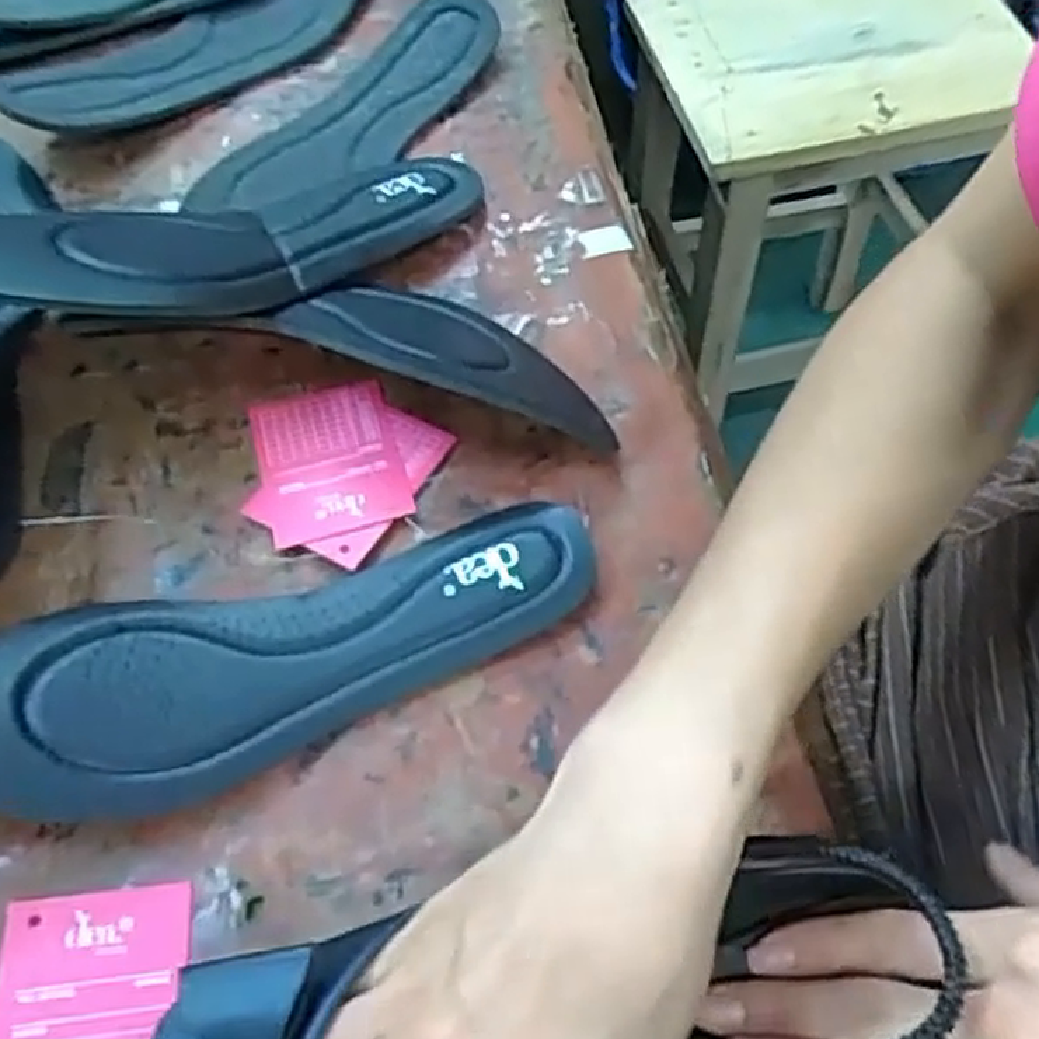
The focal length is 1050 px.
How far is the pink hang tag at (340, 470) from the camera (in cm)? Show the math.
Opposite edges: (330, 389), (330, 557)
Real span: about 6.9 cm
Span in pixels = 557 - 389 = 168 px
Distance from the camera = focal length * real span / span in pixels = 1050 * 6.9 / 168 = 43.1 cm
